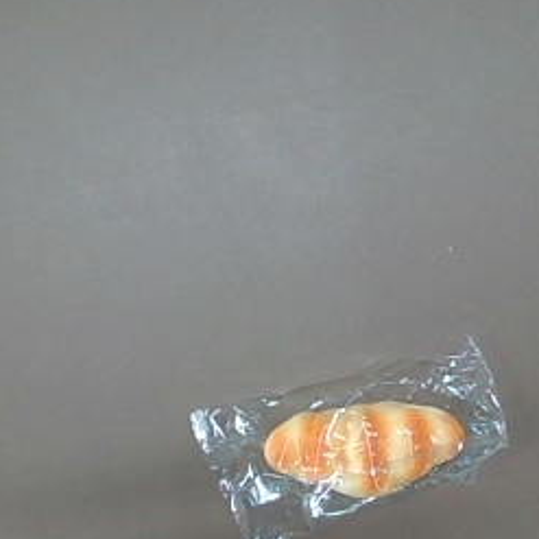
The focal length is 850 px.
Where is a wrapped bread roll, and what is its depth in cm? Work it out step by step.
Position in the image: (356, 446)
Edge pixels: (266, 462), (463, 440)
Span in the image = √((463 − 266)² + (462 − 440)²) = 198 px
Real span ≈ 13.6 cm
Distance from the camera = focal length × real span / span in the image = 850 × 13.6 / 198 = 58.4 cm
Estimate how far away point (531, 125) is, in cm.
57.5
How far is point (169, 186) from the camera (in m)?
0.58
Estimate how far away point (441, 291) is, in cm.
58.8
